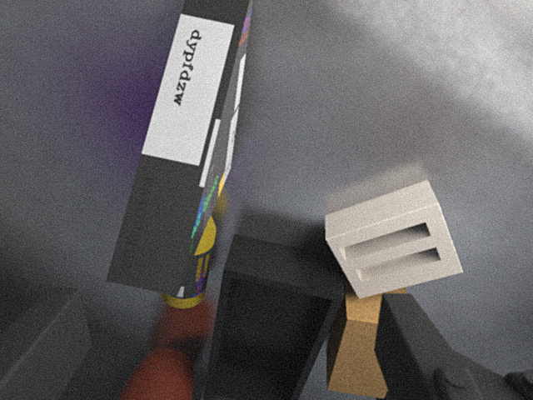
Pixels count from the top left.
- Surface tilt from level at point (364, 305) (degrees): 90
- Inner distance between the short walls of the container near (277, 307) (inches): 8.3
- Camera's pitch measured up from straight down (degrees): 34
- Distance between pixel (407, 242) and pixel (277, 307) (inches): 6.9
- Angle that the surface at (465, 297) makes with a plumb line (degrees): 90
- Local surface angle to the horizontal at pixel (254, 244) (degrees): 90
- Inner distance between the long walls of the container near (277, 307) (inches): 3.8
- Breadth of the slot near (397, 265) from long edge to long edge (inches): 0.6
